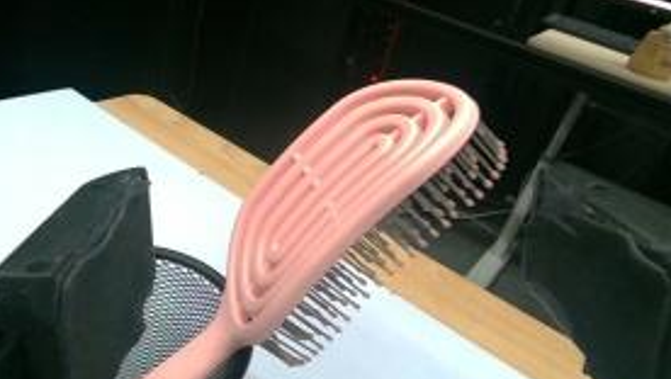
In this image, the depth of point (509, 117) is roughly 1586 mm.
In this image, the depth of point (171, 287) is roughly 230 mm.
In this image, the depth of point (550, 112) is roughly 1524 mm.
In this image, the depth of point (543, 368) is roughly 415 mm.
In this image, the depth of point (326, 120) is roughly 213 mm.
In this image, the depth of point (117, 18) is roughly 1311 mm.
